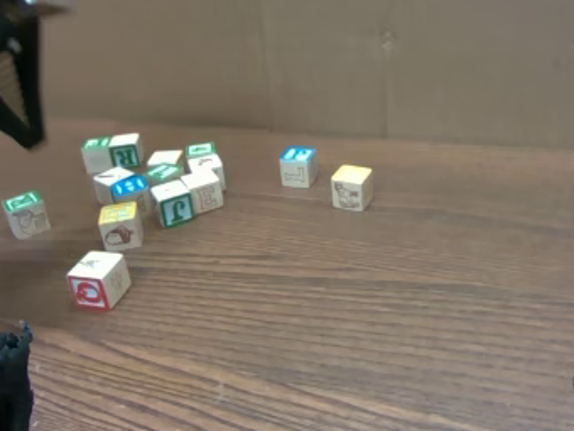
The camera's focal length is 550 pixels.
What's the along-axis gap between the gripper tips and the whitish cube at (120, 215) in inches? 13.0 inches.
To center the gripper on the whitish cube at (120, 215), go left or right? Left.
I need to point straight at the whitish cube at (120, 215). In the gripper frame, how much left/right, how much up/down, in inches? Left by 6.6 inches / down by 6.4 inches.
